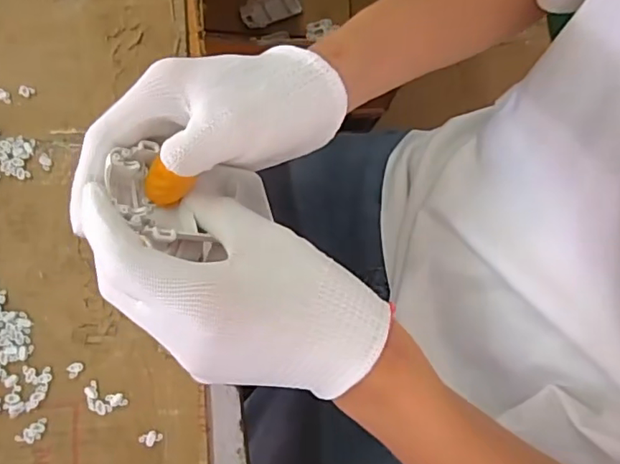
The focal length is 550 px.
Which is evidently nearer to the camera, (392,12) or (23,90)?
(392,12)

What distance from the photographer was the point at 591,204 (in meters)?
0.37

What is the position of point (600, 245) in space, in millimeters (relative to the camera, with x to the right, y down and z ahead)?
(167, 7, 364)

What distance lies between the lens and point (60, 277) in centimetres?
35.0

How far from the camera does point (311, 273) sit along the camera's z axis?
247 millimetres

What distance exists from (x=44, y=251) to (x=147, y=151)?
0.15 m

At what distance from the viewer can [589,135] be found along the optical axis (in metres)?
0.37

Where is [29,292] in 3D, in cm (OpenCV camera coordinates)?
(-19.0, 4.1, 34.4)

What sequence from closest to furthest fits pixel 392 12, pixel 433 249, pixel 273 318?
1. pixel 273 318
2. pixel 392 12
3. pixel 433 249

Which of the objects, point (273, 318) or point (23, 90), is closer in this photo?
point (273, 318)

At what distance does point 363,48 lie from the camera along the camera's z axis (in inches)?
11.81

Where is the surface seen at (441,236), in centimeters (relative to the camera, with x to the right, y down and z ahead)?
(9.9, 0.3, 46.4)

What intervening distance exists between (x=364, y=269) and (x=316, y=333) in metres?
0.28

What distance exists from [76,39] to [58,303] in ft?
0.66

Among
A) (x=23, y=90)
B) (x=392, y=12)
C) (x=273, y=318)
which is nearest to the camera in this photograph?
(x=273, y=318)

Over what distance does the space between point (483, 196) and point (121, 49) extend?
293 millimetres

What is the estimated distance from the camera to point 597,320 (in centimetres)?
36.2

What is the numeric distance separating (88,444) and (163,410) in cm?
5.1

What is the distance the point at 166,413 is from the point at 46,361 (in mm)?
85

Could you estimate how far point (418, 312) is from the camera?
1.511ft

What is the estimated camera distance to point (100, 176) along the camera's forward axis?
24.0 centimetres

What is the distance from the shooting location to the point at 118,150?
247mm

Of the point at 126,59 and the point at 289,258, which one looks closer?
the point at 289,258
